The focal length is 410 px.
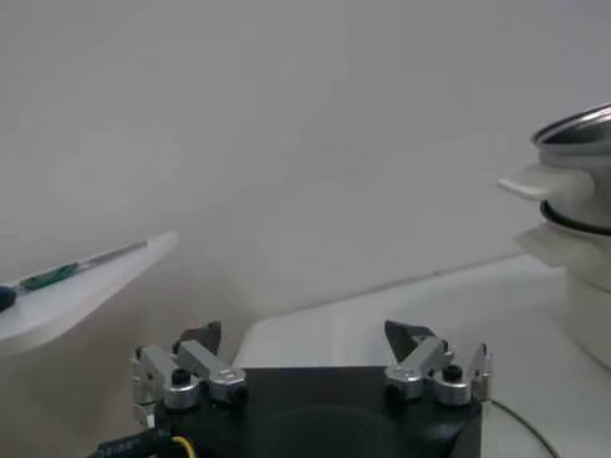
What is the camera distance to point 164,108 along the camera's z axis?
645 millimetres

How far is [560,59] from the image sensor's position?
61.5 centimetres

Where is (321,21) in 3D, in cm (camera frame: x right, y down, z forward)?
(2.3, -30.7, 61.0)

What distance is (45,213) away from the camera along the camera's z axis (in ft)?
2.28

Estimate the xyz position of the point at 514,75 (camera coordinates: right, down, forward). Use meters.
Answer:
(0.309, -0.228, 0.623)

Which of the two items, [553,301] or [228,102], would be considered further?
[228,102]

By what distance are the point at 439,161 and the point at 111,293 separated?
510 mm

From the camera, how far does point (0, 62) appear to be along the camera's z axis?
63.1cm

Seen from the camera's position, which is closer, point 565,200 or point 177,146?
point 565,200

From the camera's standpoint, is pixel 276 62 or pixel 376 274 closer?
pixel 276 62

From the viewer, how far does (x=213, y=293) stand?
2.400 ft

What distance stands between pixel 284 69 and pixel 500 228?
0.43 m

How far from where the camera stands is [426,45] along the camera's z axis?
24.22 inches

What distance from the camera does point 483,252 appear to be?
2.271 feet

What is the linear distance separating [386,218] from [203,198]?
30.7 cm

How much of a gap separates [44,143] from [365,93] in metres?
0.54

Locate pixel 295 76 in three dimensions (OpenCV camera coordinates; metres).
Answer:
(-0.016, -0.234, 0.629)

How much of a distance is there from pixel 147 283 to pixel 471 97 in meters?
0.62

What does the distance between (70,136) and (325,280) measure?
495 millimetres

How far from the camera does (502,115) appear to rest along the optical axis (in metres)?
0.64

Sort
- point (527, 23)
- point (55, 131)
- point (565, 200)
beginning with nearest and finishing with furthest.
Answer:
point (565, 200) → point (527, 23) → point (55, 131)

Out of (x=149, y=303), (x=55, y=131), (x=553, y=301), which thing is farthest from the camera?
(x=149, y=303)

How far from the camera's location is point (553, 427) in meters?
0.35
